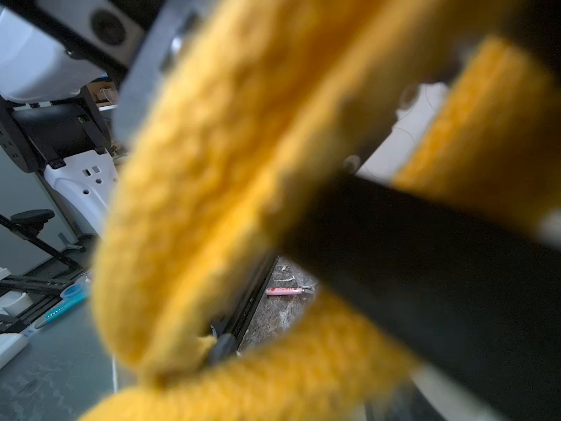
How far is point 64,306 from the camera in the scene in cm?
60.2

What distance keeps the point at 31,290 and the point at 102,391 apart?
48.1 centimetres

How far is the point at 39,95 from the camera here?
0.25 metres

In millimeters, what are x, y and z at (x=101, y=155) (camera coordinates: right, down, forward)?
(-230, -67, 323)

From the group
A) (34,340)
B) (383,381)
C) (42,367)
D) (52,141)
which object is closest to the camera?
(383,381)

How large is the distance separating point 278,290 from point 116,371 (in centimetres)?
30.5

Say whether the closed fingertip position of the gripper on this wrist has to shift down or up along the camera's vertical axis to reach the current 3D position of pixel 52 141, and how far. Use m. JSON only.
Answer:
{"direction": "up", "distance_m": 0.124}

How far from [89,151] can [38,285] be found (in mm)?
619

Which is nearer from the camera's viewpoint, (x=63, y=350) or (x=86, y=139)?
(x=86, y=139)

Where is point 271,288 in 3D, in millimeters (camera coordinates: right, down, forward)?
(-17, 158, 516)

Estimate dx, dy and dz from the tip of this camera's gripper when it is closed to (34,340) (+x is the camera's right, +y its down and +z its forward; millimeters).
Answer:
(-520, 206, 443)

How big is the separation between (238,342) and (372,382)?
1.434ft

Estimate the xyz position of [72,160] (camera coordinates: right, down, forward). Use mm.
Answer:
(-248, -57, 302)

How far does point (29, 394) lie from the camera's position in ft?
1.42

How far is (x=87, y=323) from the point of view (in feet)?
1.81

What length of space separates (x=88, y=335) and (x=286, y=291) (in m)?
0.42

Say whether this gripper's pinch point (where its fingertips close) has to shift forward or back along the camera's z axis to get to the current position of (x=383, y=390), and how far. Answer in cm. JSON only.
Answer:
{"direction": "back", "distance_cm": 5.3}

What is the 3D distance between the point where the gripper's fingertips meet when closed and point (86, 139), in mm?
357

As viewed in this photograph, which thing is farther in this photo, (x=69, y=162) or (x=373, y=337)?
(x=69, y=162)

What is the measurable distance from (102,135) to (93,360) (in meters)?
0.39

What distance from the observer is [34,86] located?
0.731 feet

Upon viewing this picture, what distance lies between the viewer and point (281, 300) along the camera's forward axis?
1.586 feet

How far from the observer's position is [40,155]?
11.24 inches

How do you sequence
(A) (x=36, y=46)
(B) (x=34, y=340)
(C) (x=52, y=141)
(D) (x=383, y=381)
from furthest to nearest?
(B) (x=34, y=340) → (C) (x=52, y=141) → (A) (x=36, y=46) → (D) (x=383, y=381)

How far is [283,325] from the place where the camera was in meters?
0.43

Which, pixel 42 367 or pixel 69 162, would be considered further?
pixel 42 367

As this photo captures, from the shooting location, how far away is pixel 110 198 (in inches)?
12.63
